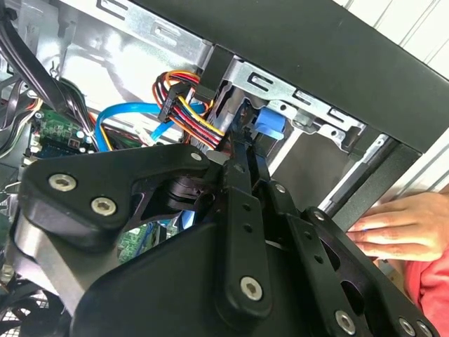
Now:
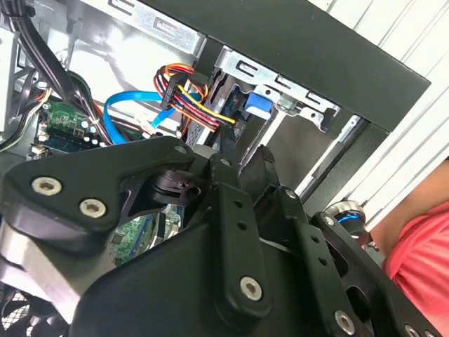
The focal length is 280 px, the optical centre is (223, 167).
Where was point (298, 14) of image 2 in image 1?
[323, 18]
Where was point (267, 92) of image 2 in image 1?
[282, 107]
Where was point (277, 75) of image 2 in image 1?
[295, 89]
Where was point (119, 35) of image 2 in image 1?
[118, 39]
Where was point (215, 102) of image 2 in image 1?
[221, 117]
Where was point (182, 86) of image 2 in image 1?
[183, 98]
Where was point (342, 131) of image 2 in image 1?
[366, 151]
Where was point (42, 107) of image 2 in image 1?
[34, 116]
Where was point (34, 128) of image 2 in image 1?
[27, 137]
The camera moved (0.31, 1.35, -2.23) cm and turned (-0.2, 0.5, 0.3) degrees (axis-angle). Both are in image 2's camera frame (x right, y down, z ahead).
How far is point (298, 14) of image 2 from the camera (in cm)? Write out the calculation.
Match in image 1: (323, 18)
Lens distortion: small
With the camera's turn undone = (323, 18) rotated by (0.2, -0.5, -0.3) degrees = (320, 17)
Disparity in x = 320 - 298 = 22 px
Pixels from centre = 320 - 223 = 97 px
Depth = (focal length · move right - pixels from centre · move ahead) / disparity = (280 · 0.31 - 97 · (-2.23)) / 22 = (86.8 - (-216.31)) / 22 = 303.11 / 22 = 13.8 cm
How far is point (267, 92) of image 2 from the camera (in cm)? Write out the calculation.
Match in image 1: (282, 107)
Lens distortion: small
With the camera's turn undone = (282, 107) rotated by (0.2, -0.5, -0.3) degrees = (279, 106)
Disparity in y = 106 - 92 = 14 px
Pixels from centre = 106 - 167 = -61 px
Depth = (focal length · move down - pixels from centre · move ahead) / disparity = (280 · 1.35 - (-61) · (-2.23)) / 14 = (378 - 136.03) / 14 = 241.97 / 14 = 17.3 cm
